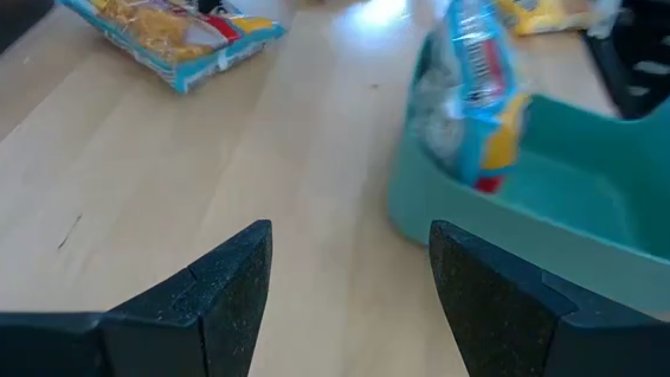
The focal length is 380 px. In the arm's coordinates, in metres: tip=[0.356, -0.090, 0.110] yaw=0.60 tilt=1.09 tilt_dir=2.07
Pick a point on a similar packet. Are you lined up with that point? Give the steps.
Similar packet: pixel (478, 82)
Where the gripper would land, going straight down: (289, 354)
Gap right in the picture ≈ 0.069 m
Gap up in the picture ≈ 0.092 m
Picture right, in the arm's axes = (cos(yaw), sin(yaw)) = (cos(0.60), sin(0.60)) = (0.825, 0.565)
Picture up, in the arm's axes = (-sin(yaw), cos(yaw)) = (-0.565, 0.825)
Move = gap right × picture right + gap up × picture up = 0.069 × (0.825, 0.565) + 0.092 × (-0.565, 0.825) = (0.005, 0.115) m
Goal = tip + move = (0.356, -0.090) + (0.005, 0.115) = (0.361, 0.025) m
Length of the move = √(0.005² + 0.115²) = 0.115 m
Lined up (within 0.02 m)? 0.115 ≥ 0.02, so no
